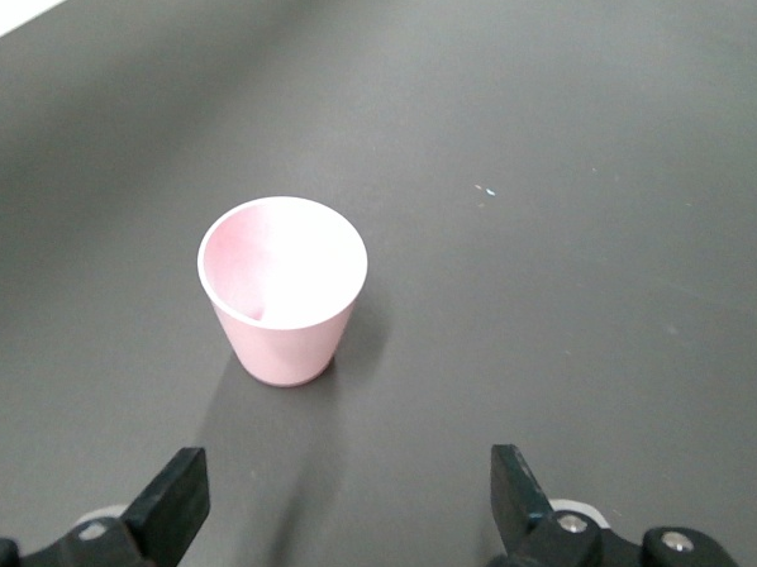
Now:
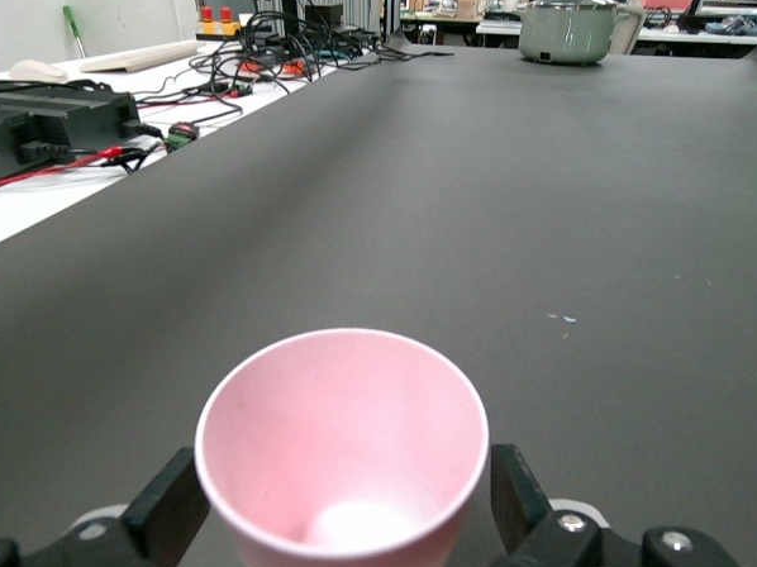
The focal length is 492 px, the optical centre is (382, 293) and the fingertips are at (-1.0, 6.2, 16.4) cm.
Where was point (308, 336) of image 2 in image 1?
[275, 195]
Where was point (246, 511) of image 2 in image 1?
[226, 299]
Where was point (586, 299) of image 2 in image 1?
[511, 177]
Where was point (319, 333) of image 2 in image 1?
[283, 194]
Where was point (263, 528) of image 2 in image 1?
[239, 309]
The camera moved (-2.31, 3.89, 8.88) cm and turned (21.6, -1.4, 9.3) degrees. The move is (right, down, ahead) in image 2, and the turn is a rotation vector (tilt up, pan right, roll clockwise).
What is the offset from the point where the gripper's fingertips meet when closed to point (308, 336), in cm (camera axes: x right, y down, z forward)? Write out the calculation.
Same point in image 1: (275, 195)
Lens distortion: small
Without the rotation = (275, 195) rotated by (-21.6, 1.4, -9.3) degrees = (288, 400)
Parallax in y = 400 - 336 = 64 px
Pixels from centre = 400 - 293 = 107 px
Depth = (focal length * move down - pixels from centre * move ahead) / parallax = (492 * 3.89 - 107 * 8.88) / 64 = (1913.88 - 950.16) / 64 = 963.72 / 64 = 15.1 cm
Right of the camera = (x - centre x) * depth / focal length = (308 - 382) * 15.1 / 492 = -2.3 cm
Down from the camera = (y - centre y) * depth / focal length = (336 - 293) * 15.1 / 492 = 1.3 cm
From the fingertips = (right, down, depth) - fingertips = (-2.3, 1.3, 15.1) - (-1.0, 6.2, 16.4) = (-1.3, -4.9, -1.3) cm
Would the fingertips close on that exact spot? no
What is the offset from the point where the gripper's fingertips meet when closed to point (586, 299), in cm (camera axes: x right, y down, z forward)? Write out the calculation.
Same point in image 1: (511, 177)
Lens distortion: small
Without the rotation = (511, 177) rotated by (-21.6, 1.4, -9.3) degrees = (516, 344)
Parallax in x = 516 - 586 = -70 px
Pixels from centre = 516 - 382 = 134 px
Depth = (focal length * move right - pixels from centre * move ahead) / parallax = (492 * (-2.31) - 134 * 8.88) / (-70) = (-1136.52 - 1189.92) / (-70) = -2326.44 / (-70) = 33.2 cm
Right of the camera = (x - centre x) * depth / focal length = (586 - 382) * 33.2 / 492 = 13.8 cm
Down from the camera = (y - centre y) * depth / focal length = (299 - 293) * 33.2 / 492 = 0.4 cm
From the fingertips = (right, down, depth) - fingertips = (13.8, 0.4, 33.2) - (-1.0, 6.2, 16.4) = (14.8, -5.8, 16.8) cm
Would the fingertips close on that exact spot? no
